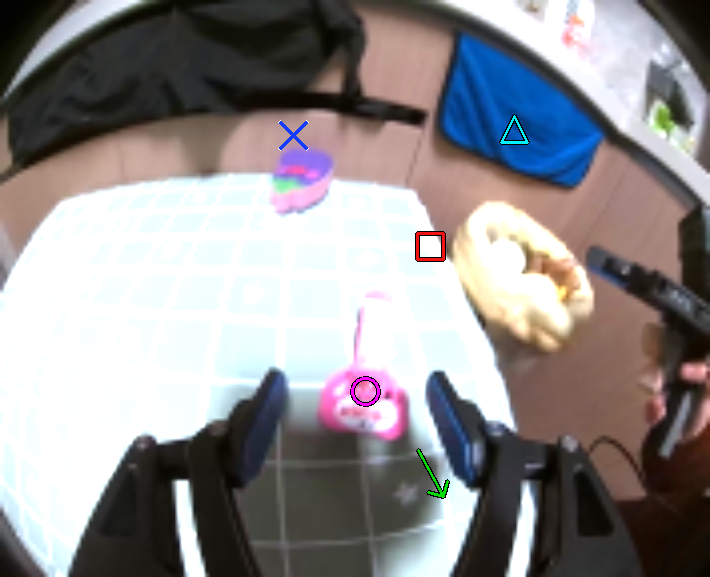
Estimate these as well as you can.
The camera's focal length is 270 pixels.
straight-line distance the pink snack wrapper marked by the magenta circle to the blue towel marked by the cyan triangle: 40.9 centimeters
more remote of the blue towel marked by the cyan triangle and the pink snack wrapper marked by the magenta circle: the blue towel
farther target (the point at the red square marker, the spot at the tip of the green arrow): the point at the red square marker
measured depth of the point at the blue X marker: 29.5 centimeters
